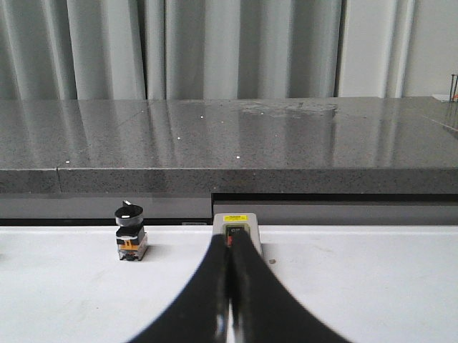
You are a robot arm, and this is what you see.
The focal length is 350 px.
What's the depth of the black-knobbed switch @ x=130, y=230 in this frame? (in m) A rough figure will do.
About 0.44 m from the camera.
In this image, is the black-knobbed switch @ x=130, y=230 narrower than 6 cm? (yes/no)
Yes
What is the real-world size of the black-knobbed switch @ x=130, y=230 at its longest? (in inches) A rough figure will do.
Looks like 3 in.
